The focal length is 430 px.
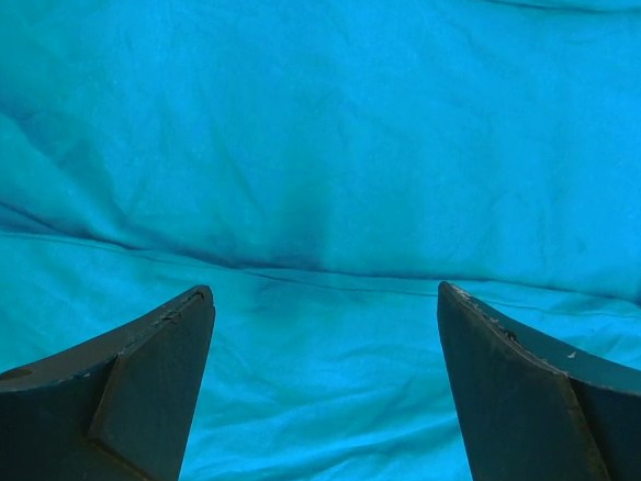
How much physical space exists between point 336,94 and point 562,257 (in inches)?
6.05

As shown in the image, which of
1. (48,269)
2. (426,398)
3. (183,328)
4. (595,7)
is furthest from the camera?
(595,7)

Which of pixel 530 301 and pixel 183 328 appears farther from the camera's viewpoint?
pixel 530 301

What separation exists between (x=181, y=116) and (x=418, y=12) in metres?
0.134

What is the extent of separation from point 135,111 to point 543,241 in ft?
0.731

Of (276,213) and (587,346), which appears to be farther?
(587,346)

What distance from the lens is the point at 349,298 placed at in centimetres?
21.3

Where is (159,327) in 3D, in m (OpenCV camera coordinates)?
(-0.039, 0.021, 0.103)

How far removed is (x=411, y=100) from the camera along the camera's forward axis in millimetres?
224

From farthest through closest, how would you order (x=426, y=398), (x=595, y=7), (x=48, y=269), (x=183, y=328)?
(x=595, y=7), (x=426, y=398), (x=48, y=269), (x=183, y=328)

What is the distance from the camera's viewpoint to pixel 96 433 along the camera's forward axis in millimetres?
74

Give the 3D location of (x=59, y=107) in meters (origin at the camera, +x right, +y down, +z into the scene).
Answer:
(-0.120, -0.062, 0.196)

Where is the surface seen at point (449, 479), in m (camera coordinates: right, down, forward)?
(0.066, 0.123, 0.219)

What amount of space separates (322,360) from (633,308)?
0.180 metres

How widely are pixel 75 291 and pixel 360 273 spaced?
0.134 metres

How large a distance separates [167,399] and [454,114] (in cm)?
19.5

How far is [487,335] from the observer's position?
10.1 cm

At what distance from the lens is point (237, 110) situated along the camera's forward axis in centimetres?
20.9

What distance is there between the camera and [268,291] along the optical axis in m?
0.206

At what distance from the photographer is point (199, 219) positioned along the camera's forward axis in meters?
0.206

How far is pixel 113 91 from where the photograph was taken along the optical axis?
0.200 m

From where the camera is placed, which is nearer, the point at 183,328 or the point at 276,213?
the point at 183,328

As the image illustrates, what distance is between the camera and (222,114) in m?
0.208
